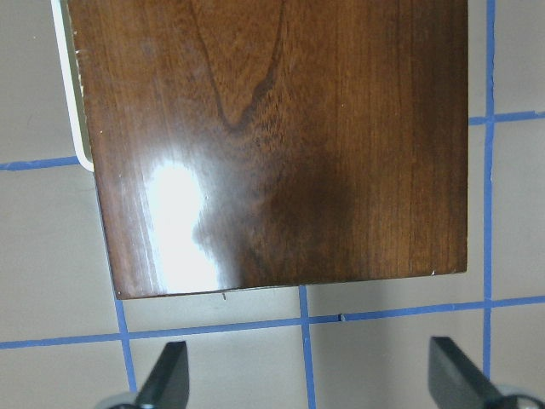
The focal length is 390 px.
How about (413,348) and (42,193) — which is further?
(413,348)

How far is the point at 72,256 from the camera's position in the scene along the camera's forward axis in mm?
508

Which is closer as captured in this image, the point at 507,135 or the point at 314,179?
the point at 314,179

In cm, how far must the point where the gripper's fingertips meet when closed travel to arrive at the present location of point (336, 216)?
13.4

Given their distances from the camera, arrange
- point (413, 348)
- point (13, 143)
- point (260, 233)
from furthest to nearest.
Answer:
point (413, 348) → point (13, 143) → point (260, 233)

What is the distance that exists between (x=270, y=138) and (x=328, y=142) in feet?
0.131

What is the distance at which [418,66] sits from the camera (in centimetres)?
26.2

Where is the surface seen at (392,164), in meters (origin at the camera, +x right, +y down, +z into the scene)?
(0.082, -0.029, 0.274)

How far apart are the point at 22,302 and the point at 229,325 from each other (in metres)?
0.274

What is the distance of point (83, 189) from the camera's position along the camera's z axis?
492mm

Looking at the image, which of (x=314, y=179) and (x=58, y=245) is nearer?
(x=314, y=179)

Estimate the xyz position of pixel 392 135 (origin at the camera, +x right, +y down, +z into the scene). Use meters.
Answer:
(0.081, -0.049, 0.271)

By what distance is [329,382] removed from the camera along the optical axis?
0.542 meters

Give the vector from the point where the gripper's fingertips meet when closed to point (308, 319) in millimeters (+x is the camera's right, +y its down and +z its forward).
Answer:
(33, 94, 364)

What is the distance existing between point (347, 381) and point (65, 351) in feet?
1.262

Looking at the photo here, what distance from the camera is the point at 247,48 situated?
10.23 inches

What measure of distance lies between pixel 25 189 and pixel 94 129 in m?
0.293

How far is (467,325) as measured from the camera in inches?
20.74

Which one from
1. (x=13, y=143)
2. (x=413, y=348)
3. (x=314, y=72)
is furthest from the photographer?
(x=413, y=348)

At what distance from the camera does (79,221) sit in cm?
50.0

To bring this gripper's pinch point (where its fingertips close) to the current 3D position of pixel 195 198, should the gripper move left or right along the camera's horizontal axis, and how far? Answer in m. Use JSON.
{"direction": "left", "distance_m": 0.068}

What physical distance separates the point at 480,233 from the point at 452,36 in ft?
1.054

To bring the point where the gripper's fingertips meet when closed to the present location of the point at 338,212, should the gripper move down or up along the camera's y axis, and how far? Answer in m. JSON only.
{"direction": "up", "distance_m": 0.053}

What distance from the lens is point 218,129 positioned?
269 mm

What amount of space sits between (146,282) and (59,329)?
0.325m

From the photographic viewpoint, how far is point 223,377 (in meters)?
0.540

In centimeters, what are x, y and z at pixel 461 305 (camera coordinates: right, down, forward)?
(24.8, 13.1, 52.2)
